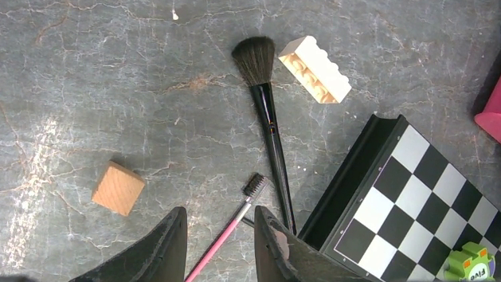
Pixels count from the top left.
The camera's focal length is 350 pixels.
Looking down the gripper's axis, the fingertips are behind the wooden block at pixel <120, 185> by three inches.
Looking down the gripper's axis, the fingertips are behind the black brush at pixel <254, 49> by seven inches.
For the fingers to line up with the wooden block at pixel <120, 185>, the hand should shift three inches to the left.
